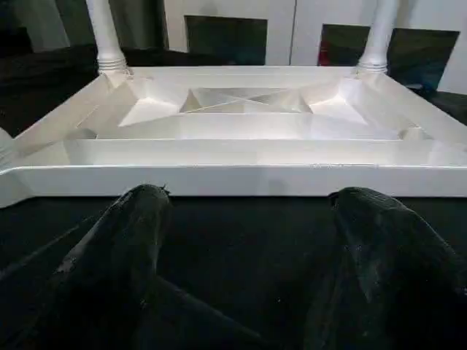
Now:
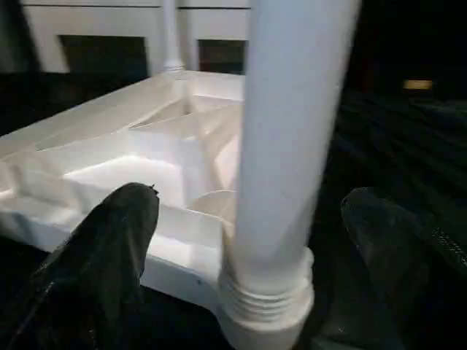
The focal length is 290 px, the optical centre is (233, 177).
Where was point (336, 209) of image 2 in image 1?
out of view
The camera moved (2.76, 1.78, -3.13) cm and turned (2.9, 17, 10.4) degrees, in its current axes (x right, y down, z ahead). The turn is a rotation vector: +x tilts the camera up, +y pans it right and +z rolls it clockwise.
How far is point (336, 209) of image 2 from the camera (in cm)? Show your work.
Match in image 1: out of view, so can't triangulate
Depth ≈ 29.6 cm
